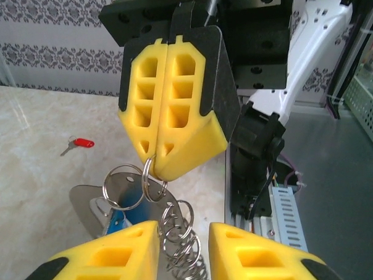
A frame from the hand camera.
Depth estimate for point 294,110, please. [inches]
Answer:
Its depth is about 26.7 in.
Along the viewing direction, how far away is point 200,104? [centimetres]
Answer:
10.4 cm, roughly.
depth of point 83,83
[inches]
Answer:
The depth is 30.5 in.
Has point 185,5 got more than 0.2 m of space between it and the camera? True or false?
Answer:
False
